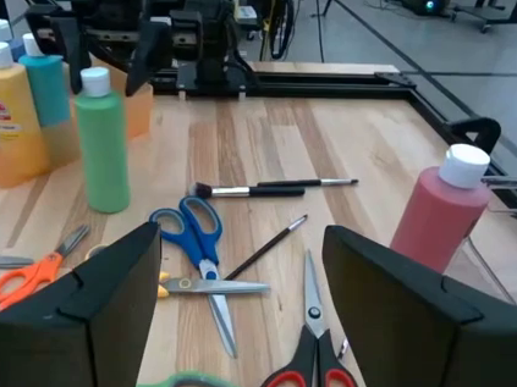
Question: From the camera's view, the teal bottle @ 42,65 is not on which side of the white cap @ 466,164: left or right?
Options: left | right
Answer: right

Question: After a left-right flip of the image, is the white cap @ 466,164 to the left or right of the teal bottle @ 42,65?
Options: left | right
Answer: left

Question: Nudging the pink bottle @ 449,199 so it sits further from the image's vertical centre line means moving it which way, right or left?
Options: right | left
Answer: right

Question: If both were identical tools, which would look larger to this wrist camera, the pink bottle @ 449,199 or the teal bottle @ 42,65?
Options: the teal bottle | the pink bottle
Answer: the pink bottle

Question: Would a small leftward shift of the gripper, as seen by the wrist camera, take it toward or away from the pink bottle @ 449,199?
Options: away from | toward
Answer: away from

Question: If the rule is 'grab the white cap @ 466,164 unless it is farther from the camera than the teal bottle @ 42,65', should the white cap @ 466,164 be grabbed?
Options: no | yes
Answer: yes

